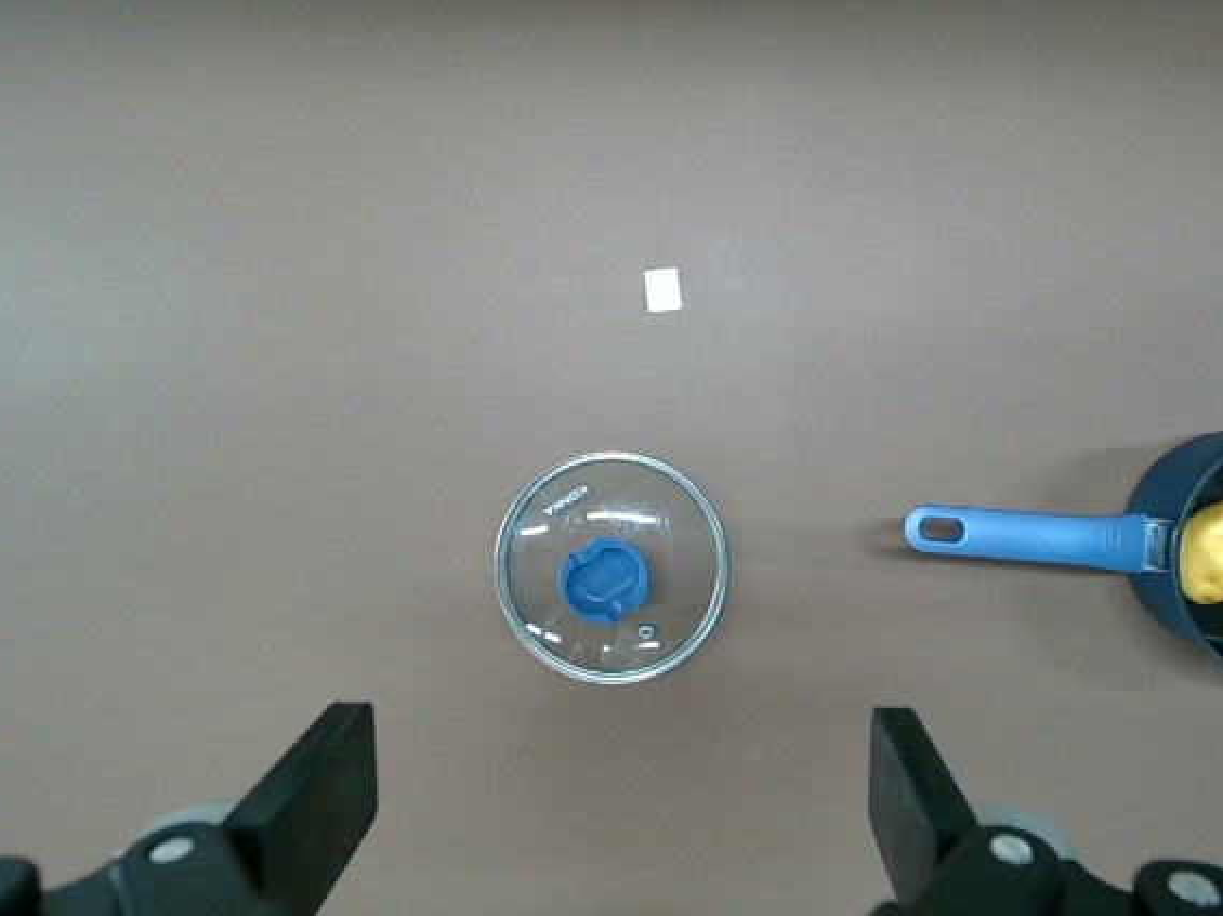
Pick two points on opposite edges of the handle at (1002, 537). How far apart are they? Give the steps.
Actual span ≈ 15.8 cm
Endpoints: (905, 533), (1158, 544)
Apparent span = √((1158 − 905)² + (544 − 533)²) = 253 px
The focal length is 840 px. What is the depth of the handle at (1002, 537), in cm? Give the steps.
Distance from the camera = focal length × actual span ÷ apparent span = 840 × 15.8 ÷ 253 = 52.5 cm
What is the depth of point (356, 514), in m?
0.63
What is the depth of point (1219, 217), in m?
0.60
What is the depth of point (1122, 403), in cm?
60.4
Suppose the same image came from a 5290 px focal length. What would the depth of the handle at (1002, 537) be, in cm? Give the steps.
Distance from the camera = focal length × actual span ÷ apparent span = 5290 × 15.8 ÷ 253 = 330.4 cm
